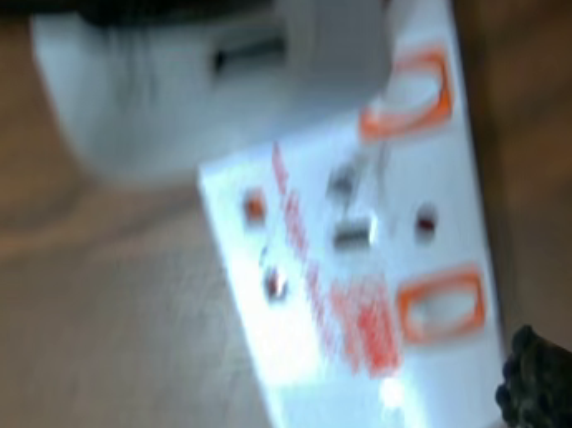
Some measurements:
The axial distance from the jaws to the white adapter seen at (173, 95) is 2 cm.
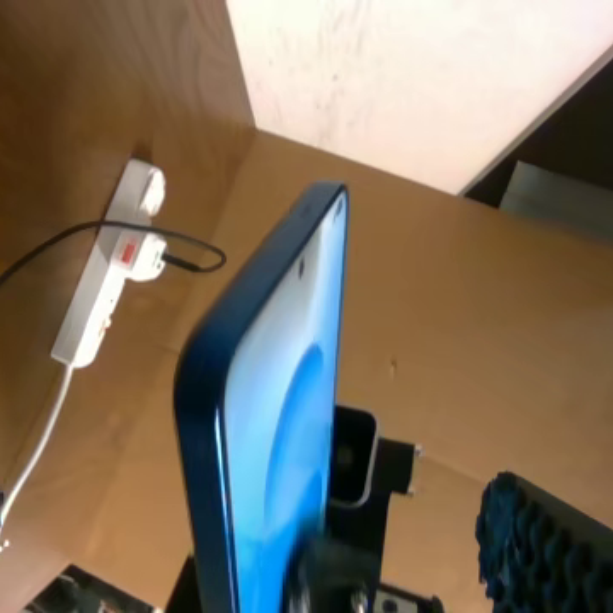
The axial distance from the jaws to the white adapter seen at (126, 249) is 41 cm.
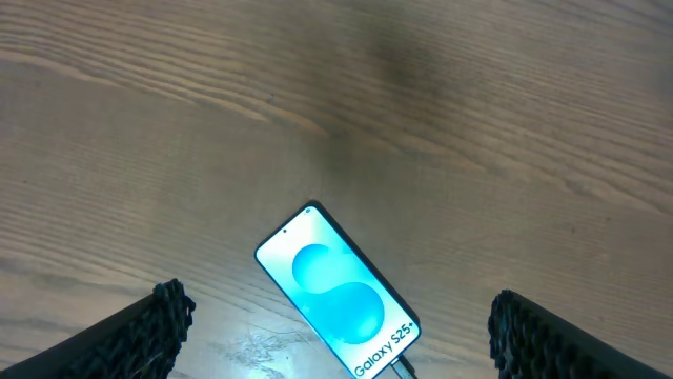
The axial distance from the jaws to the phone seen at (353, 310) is 16 cm.
